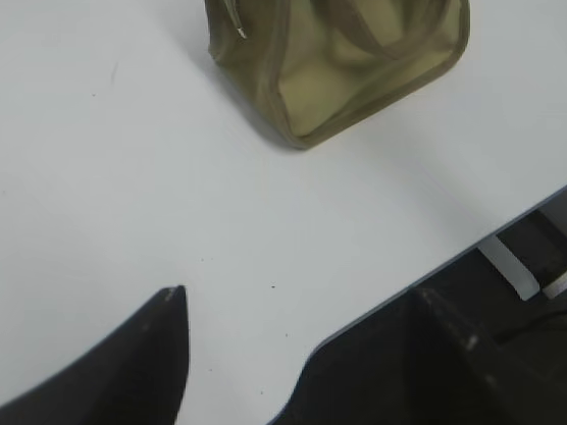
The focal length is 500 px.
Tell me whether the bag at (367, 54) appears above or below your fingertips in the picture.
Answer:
Above.
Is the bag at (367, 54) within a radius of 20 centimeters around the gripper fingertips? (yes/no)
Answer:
No.
